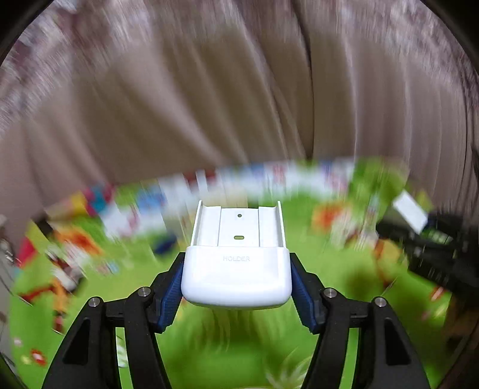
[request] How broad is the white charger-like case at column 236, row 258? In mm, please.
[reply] 59 millimeters
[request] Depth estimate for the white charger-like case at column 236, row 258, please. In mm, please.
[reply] 98 millimeters
